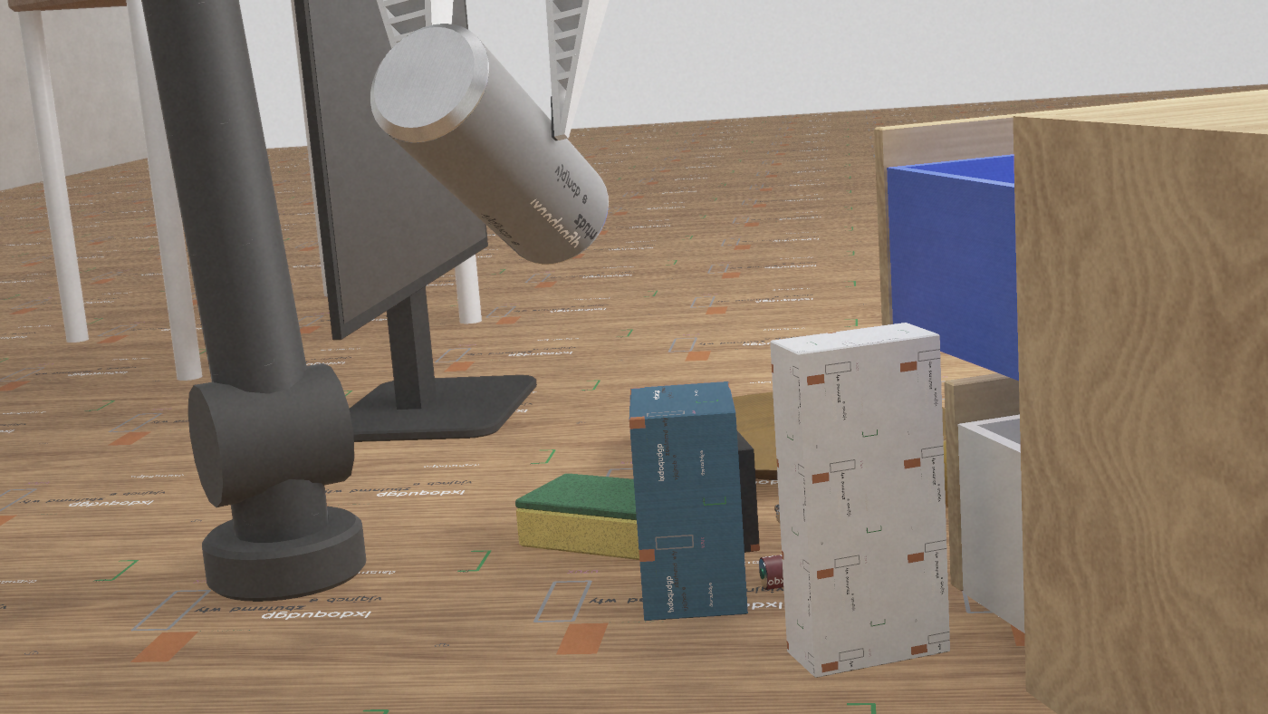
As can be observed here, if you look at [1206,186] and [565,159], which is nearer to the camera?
[1206,186]

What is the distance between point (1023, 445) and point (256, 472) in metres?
0.514

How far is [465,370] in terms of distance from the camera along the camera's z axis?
1768 mm

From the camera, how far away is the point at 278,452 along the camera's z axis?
1.070 meters

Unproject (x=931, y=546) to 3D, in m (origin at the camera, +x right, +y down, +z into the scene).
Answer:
(0.167, 0.106, 0.898)

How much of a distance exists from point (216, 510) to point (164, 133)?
0.625 metres

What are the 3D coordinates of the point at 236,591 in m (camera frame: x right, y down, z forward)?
(-0.268, 0.158, 1.080)

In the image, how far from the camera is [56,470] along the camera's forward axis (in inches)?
57.67

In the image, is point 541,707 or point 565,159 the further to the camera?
point 541,707

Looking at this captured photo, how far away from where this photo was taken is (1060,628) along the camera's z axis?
0.813m

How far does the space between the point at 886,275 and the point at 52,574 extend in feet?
2.106

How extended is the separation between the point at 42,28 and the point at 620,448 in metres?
1.109

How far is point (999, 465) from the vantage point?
900mm

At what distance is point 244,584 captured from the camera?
1076mm

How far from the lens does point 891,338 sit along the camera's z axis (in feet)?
2.864

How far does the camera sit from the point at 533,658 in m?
0.949

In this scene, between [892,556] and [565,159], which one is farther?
[892,556]
